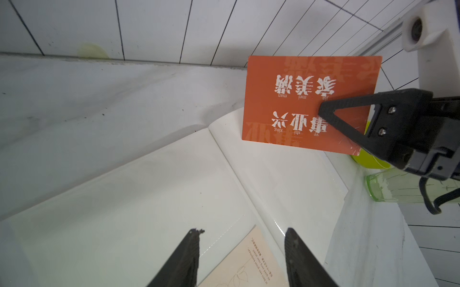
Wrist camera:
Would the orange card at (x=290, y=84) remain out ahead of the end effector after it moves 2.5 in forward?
yep

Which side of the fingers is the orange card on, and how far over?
2.4 in to the right

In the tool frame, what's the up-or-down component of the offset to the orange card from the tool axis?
2.4 in up

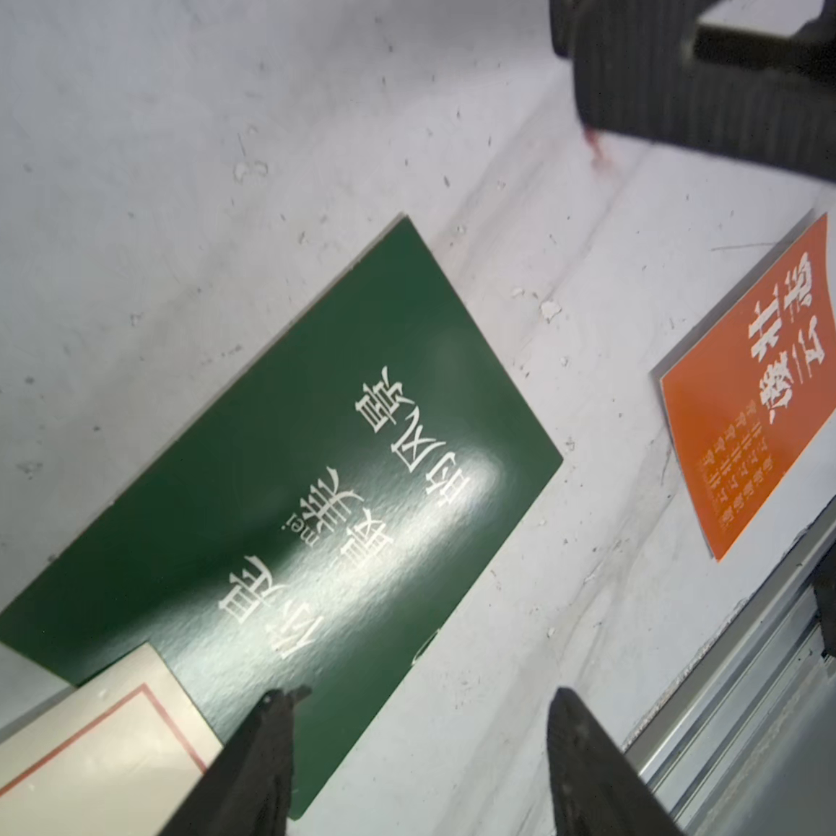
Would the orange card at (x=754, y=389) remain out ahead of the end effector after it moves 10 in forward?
nope

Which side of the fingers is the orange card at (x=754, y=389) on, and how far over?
6.7 in to the right

